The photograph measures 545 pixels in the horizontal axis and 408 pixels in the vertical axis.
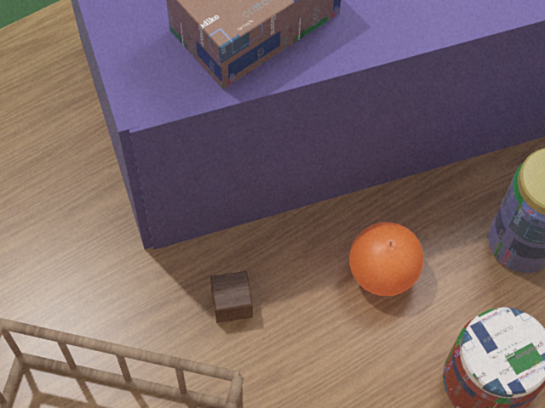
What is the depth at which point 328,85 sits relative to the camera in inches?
36.40

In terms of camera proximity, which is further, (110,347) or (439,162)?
(439,162)

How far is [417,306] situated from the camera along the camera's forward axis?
1.08m

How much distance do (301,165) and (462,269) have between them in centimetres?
20.3

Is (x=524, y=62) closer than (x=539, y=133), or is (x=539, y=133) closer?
(x=524, y=62)

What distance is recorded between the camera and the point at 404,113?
1.02 meters

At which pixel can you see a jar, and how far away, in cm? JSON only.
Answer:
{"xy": [496, 361], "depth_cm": 95.8}

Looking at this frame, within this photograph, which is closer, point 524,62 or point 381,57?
point 381,57

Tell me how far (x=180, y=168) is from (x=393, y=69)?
20.8 centimetres

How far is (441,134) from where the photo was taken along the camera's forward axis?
3.549ft

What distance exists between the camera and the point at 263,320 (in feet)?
3.52

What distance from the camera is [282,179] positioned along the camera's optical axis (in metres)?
1.06

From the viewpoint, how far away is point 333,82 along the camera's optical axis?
92.2cm

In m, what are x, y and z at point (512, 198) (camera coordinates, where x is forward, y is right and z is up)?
(1.008, 0.222, 0.005)

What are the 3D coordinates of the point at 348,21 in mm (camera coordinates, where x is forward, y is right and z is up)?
(942, 66, 158)

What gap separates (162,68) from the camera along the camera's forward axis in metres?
0.92

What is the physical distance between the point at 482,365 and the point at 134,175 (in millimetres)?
349
